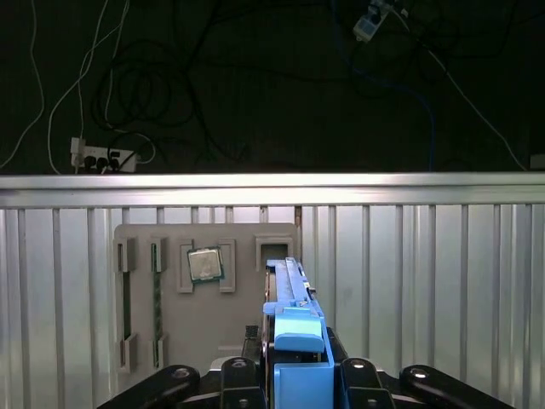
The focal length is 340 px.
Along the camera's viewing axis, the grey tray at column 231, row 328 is thirty-eight centimetres out.
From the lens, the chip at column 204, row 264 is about thirty-seven centimetres away.
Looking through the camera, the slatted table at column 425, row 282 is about forty centimetres away.
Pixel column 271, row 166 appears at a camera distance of one hundred twenty-two centimetres.
